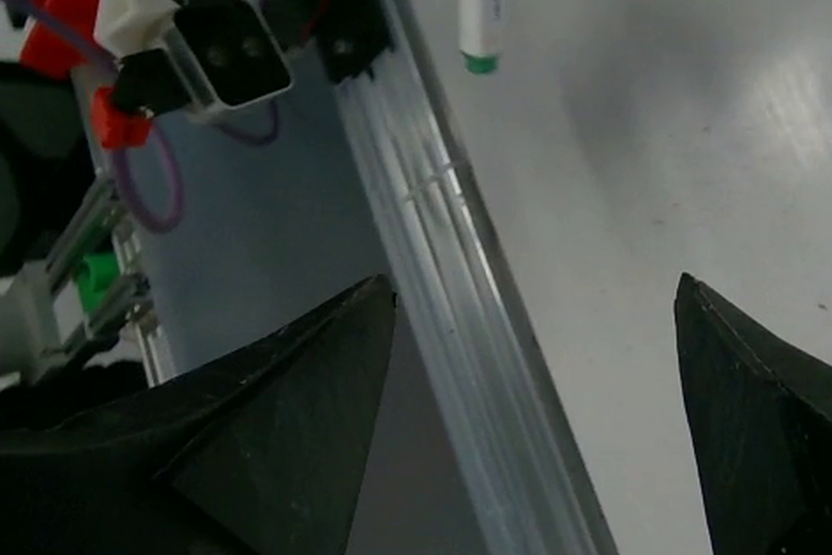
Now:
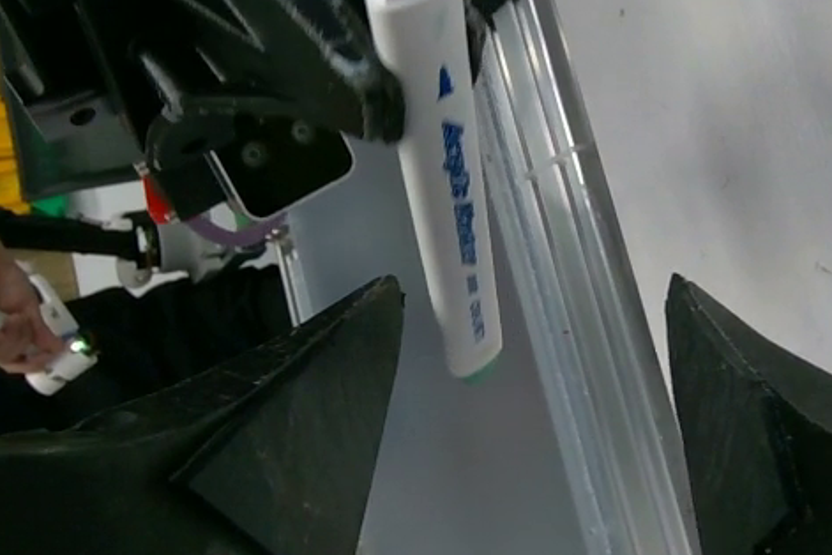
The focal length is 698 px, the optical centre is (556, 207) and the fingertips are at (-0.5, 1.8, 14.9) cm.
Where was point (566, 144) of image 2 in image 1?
[442, 161]
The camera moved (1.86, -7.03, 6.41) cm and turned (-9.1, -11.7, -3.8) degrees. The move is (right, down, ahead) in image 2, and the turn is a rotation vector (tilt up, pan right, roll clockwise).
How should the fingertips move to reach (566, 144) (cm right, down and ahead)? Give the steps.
Same point in image 1: (442, 161)
Lens distortion: small
Corrected for the turn = (442, 161) rotated by (9.1, 11.7, 3.8) degrees = (592, 46)
Disparity in y = 46 − 144 = -98 px
Pixels from centre = 46 − 207 = -161 px
Depth = (focal length × move down − pixels from centre × move ahead) / disparity = (698 × (-7.03) − (-161) × 6.41) / (-98) = (-4906.94 − (-1032.01)) / (-98) = -3874.93 / (-98) = 39.5 cm
Right of the camera = (x − centre x) × depth / focal length = (566 − 556) × 39.5 / 698 = 0.6 cm
Down from the camera = (y − centre y) × depth / focal length = (144 − 207) × 39.5 / 698 = -3.6 cm
From the fingertips = (right, down, depth) − fingertips = (0.6, -3.6, 39.5) − (-0.5, 1.8, 14.9) = (1.1, -5.4, 24.6) cm
Between the fingers? no
